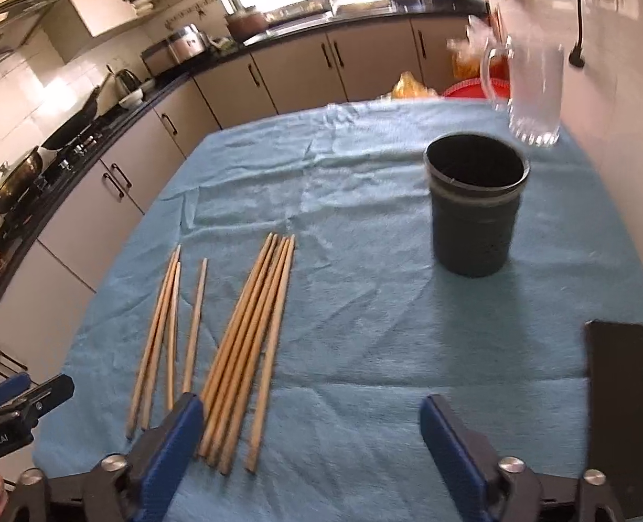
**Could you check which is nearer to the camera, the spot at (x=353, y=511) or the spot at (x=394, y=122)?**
spot at (x=353, y=511)

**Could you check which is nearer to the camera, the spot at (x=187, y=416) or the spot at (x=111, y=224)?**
spot at (x=187, y=416)

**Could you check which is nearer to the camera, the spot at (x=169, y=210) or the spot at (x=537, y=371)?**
spot at (x=537, y=371)

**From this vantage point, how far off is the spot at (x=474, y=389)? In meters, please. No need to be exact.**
0.20

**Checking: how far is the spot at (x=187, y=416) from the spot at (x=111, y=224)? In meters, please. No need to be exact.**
1.21

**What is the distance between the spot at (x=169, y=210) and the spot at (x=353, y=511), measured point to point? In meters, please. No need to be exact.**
0.49

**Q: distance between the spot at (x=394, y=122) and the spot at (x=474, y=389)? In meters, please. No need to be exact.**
0.41

